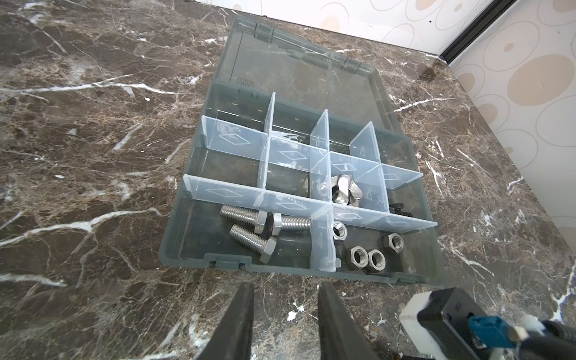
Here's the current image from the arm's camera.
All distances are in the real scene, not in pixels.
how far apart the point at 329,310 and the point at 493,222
Best guess: 47.1cm.
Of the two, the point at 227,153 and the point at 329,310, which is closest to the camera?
The point at 329,310 is closer.
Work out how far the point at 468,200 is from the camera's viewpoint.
I'd estimate 37.4cm.
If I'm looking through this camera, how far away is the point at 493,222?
37.1cm, roughly.
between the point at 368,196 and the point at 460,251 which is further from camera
Probably the point at 460,251.
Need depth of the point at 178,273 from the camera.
That's 19.8cm.
